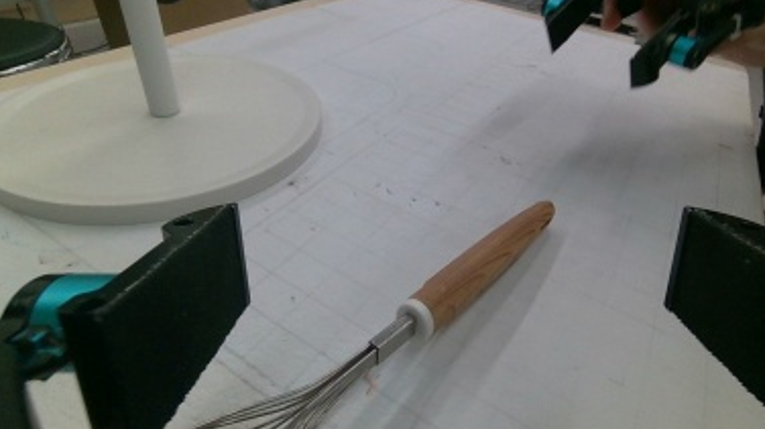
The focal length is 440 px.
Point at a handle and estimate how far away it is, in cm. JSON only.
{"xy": [452, 287], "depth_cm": 17.8}
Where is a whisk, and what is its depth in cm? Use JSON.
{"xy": [285, 417], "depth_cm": 15.4}
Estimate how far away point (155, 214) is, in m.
0.23
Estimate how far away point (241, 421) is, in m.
0.15
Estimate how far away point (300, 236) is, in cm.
23.1
